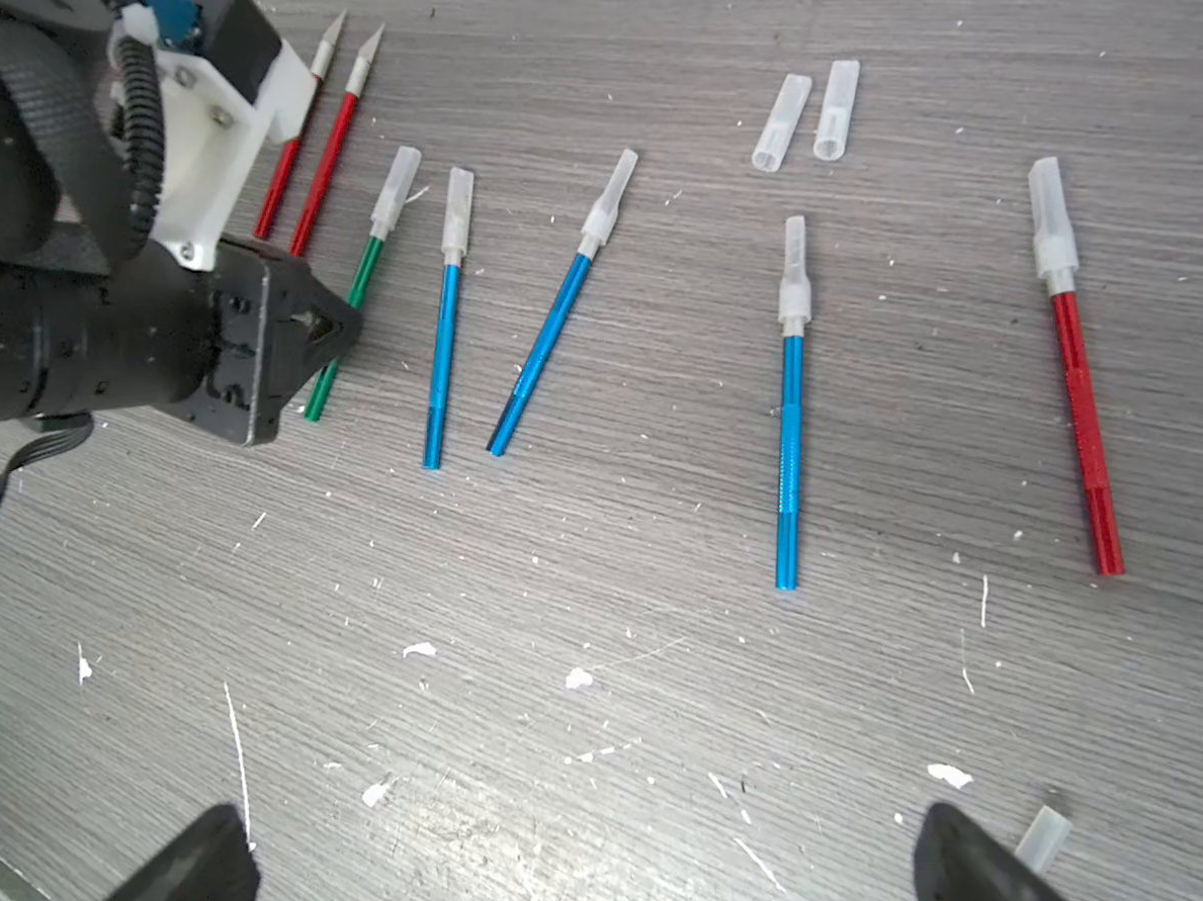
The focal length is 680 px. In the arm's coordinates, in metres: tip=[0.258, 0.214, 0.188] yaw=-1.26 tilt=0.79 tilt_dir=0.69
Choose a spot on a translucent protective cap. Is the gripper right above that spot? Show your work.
Translucent protective cap: at (840, 99)
Spot straight below the gripper: (759, 712)
Offset right in the image ≈ 0.046 m
Offset up in the image ≈ 0.233 m
Image right, in the arm's axes = (cos(yaw), sin(yaw)) = (cos(-1.26), sin(-1.26)) = (0.306, -0.952)
Image up, in the arm's axes = (-sin(yaw), cos(yaw)) = (0.952, 0.306)
Move = offset right * image right + offset up * image up = 0.046 * (0.306, -0.952) + 0.233 * (0.952, 0.306) = (0.236, 0.028) m
Target = tip + move = (0.258, 0.214) + (0.236, 0.028) = (0.494, 0.242) m
Length of the move = sqrt(0.236^2 + 0.028^2) = 0.238 m
Lined up (within 0.02 m)? 0.238 >= 0.02, so no
